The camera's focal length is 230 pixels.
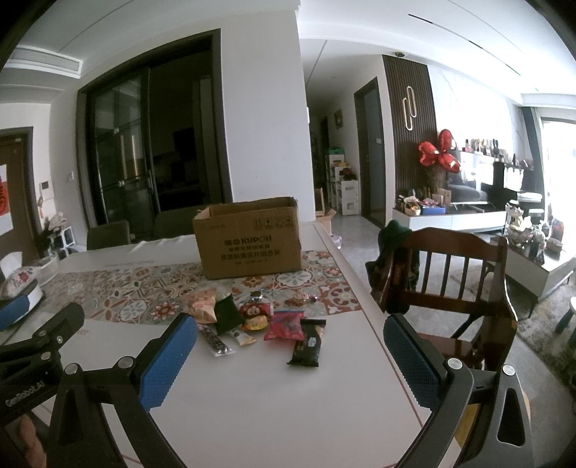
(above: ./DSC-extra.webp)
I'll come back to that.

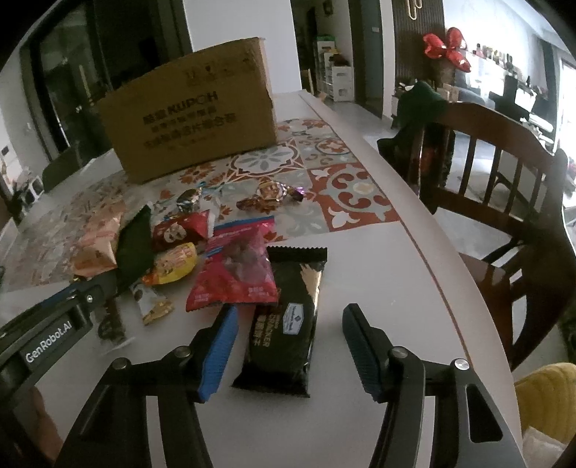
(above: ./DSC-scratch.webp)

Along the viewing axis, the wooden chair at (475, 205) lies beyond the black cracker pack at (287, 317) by 7.9in.
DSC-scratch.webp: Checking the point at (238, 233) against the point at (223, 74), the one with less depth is the point at (238, 233).
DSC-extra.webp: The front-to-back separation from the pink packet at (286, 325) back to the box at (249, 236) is 6.5in.
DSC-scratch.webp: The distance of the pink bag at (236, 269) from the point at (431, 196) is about 15.2in.
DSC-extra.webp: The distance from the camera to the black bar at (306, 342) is 11.5in.
